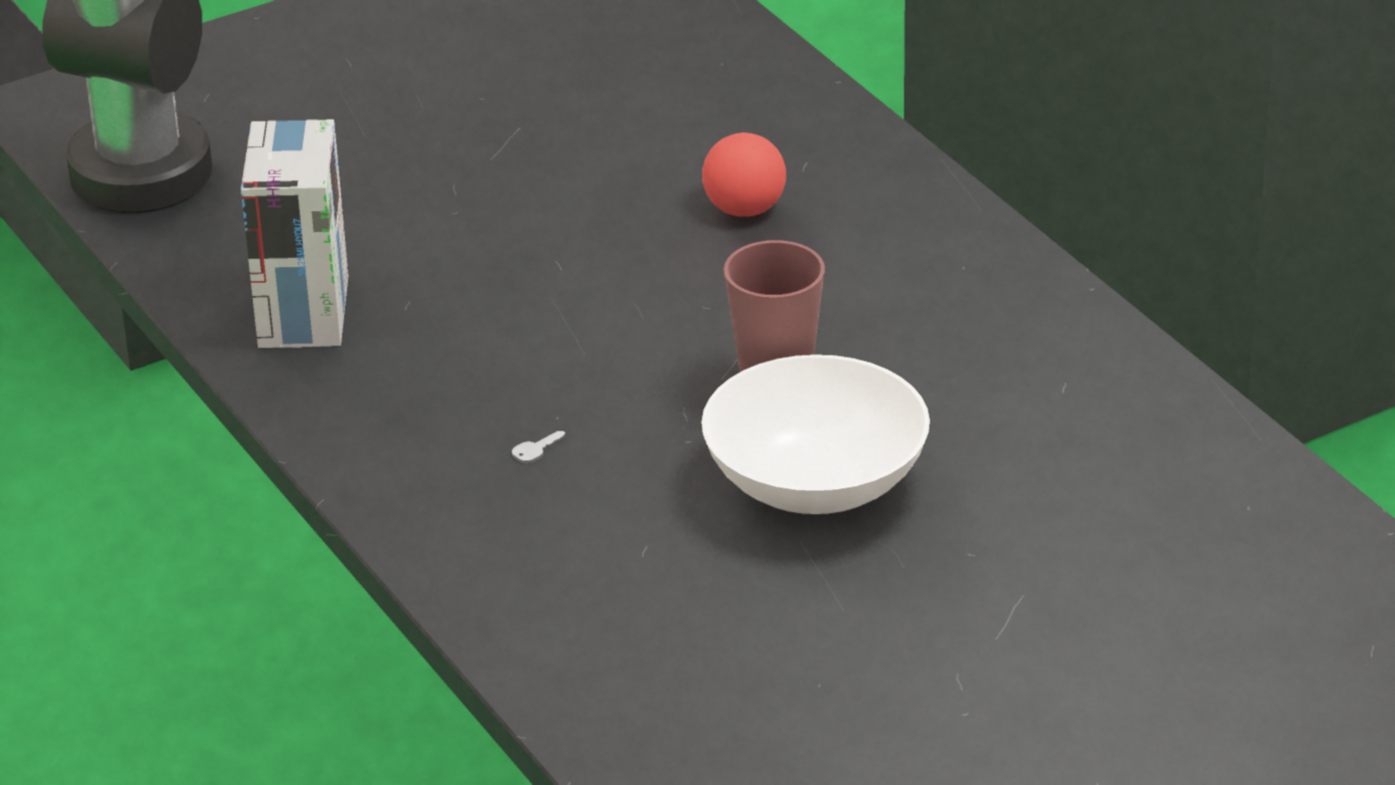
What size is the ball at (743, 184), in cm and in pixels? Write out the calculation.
True size ~ 6.9 cm
Edge pixels: (743, 133), (743, 216)
Size in pixels = 216 - 133 = 83 px
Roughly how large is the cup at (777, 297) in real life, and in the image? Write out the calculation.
True size ~ 9.7 cm
Edge pixels: (769, 241), (787, 357)
Size in pixels = sqrt((787 - 769)**2 + (357 - 241)**2) = 117 px
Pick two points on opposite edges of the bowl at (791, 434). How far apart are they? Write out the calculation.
True size ~ 17.1 cm
Edge pixels: (703, 434), (926, 434)
Size in pixels = 926 - 703 = 223 px
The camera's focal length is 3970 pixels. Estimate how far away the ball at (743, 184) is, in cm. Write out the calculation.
Depth = focal length * true size / size in pixels = 3970 * 6.9 / 83 = 330.0 cm
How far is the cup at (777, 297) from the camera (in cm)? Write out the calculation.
Depth = focal length * true size / size in pixels = 3970 * 9.7 / 117 = 329.1 cm
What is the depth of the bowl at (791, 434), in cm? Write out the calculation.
Depth = focal length * true size / size in pixels = 3970 * 17.1 / 223 = 304.4 cm
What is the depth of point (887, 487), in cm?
300.6
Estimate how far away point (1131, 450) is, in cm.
309.7
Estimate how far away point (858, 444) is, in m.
3.100
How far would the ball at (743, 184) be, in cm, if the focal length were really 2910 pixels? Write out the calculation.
Depth = focal length * true size / size in pixels = 2910 * 6.9 / 83 = 241.9 cm
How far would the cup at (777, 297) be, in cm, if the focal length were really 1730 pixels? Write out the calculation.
Depth = focal length * true size / size in pixels = 1730 * 9.7 / 117 = 143.4 cm
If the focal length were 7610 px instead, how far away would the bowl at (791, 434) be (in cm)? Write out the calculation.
Depth = focal length * true size / size in pixels = 7610 * 17.1 / 223 = 583.5 cm
